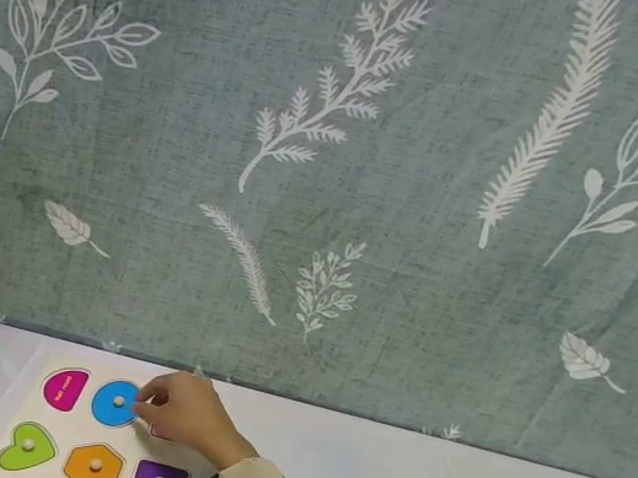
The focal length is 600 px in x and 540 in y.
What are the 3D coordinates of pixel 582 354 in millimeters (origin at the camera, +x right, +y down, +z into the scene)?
(285, 146, 765)

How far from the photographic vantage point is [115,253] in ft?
2.324

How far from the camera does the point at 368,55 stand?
0.624m

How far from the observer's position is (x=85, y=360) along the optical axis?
715 millimetres

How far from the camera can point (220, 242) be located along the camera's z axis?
702mm

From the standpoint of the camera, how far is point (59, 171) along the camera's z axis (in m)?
0.668

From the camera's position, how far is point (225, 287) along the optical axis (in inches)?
28.55

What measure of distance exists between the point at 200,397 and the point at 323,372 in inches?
8.68

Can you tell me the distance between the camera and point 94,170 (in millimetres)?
673

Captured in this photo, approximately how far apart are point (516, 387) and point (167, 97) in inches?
21.89

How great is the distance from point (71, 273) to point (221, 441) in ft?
1.070

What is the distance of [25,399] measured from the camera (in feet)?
2.057

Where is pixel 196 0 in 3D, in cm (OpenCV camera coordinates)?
(-12.2, -26.6, 60.5)

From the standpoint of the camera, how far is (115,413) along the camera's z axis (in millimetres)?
649

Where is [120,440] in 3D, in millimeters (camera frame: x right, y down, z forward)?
(-214, 248, 619)

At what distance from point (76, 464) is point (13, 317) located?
274 millimetres

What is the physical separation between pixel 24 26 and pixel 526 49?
48.8 centimetres
